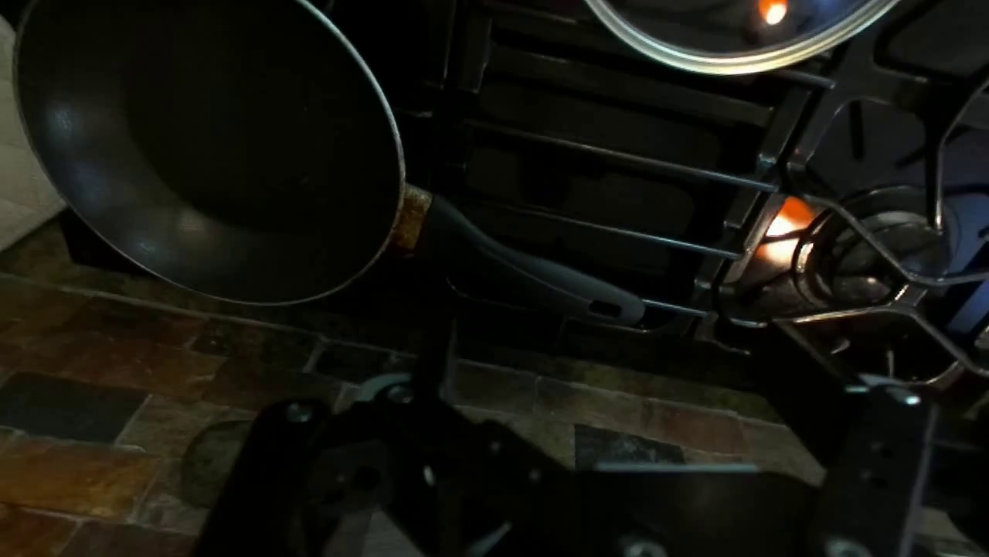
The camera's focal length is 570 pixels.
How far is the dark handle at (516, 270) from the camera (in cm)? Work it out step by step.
Physical span ≈ 13.4 cm
Edges: (422, 223), (623, 324)
Apparent span = √((623 - 422)² + (324 - 223)²) = 225 px
Depth = focal length × physical span / apparent span = 570 × 13.4 / 225 = 33.9 cm
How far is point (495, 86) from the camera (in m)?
0.35
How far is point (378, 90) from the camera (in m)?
0.28
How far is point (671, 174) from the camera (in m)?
0.37
